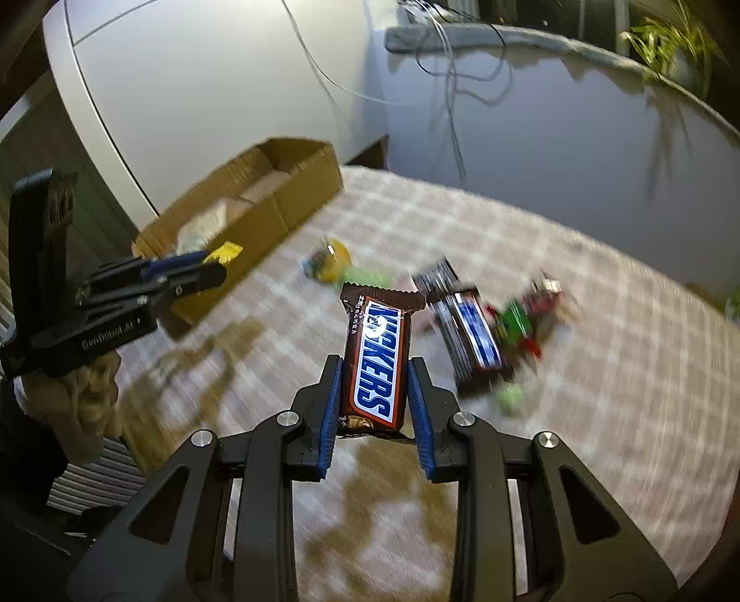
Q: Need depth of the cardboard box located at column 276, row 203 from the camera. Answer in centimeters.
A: 26.5 cm
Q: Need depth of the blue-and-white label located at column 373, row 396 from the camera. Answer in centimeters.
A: 10.0 cm
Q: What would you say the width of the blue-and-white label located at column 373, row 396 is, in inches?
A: 0.6 in
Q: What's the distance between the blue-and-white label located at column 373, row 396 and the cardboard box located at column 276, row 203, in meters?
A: 0.229 m
